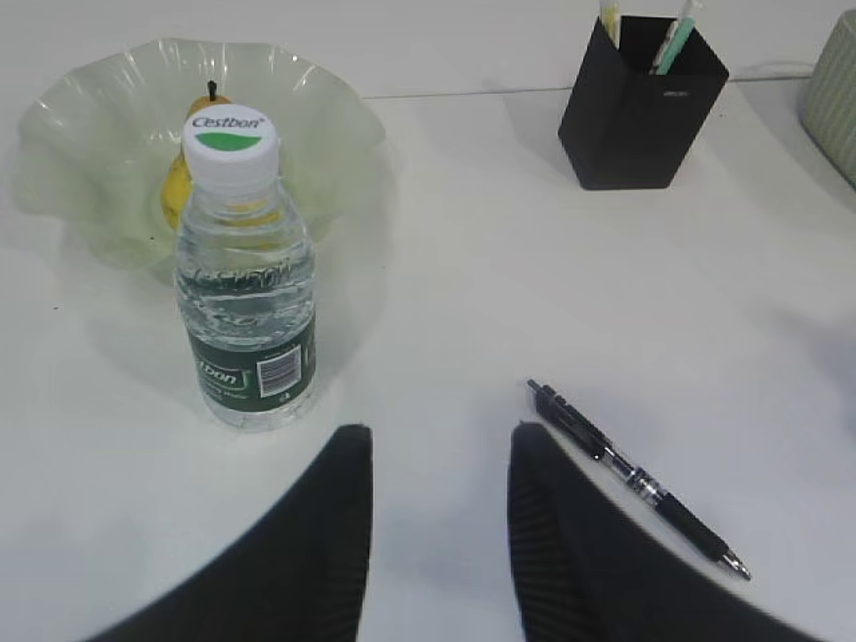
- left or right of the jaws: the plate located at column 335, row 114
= left
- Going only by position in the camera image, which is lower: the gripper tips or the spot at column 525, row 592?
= the spot at column 525, row 592
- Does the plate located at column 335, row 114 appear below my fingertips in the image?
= no
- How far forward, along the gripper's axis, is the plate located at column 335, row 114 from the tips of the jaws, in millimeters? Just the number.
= 374
